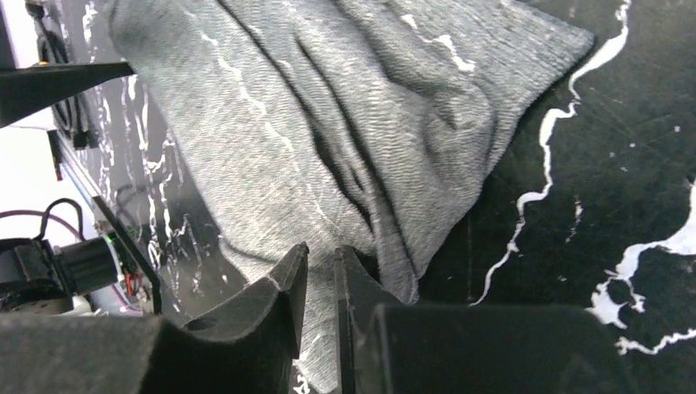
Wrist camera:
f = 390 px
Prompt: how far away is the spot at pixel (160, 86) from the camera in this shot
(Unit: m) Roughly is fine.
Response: approximately 0.22 meters

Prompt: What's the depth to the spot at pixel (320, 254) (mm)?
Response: approximately 160 millimeters

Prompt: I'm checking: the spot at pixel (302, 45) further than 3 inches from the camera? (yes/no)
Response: yes

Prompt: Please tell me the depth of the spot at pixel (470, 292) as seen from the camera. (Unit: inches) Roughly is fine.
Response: approximately 5 inches

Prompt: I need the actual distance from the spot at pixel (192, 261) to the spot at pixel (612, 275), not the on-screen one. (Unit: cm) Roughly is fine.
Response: approximately 29 centimeters

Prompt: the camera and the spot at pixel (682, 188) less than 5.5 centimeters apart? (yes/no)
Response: no

